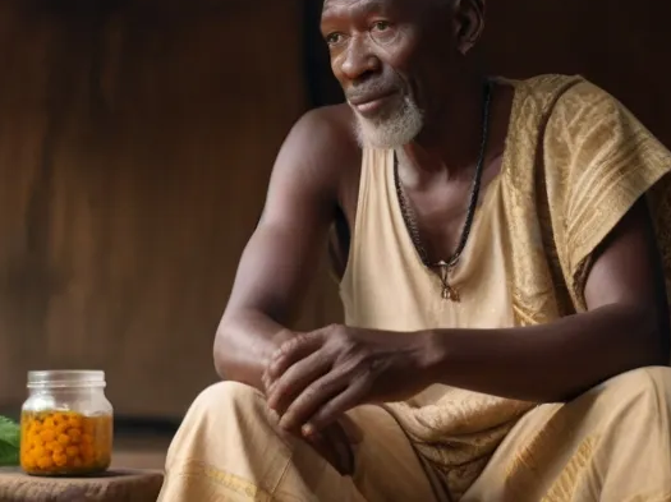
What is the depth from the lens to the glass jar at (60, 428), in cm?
329.7
